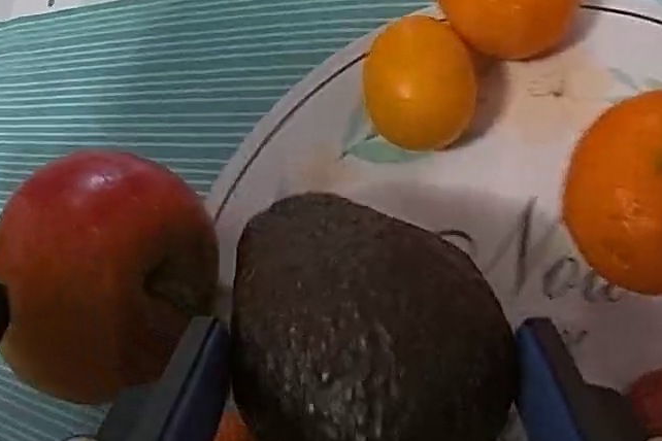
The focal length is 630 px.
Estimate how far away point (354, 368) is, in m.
0.098
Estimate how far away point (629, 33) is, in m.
0.170
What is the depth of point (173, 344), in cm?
14.5
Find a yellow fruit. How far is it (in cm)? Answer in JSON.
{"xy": [417, 72], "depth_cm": 15.7}
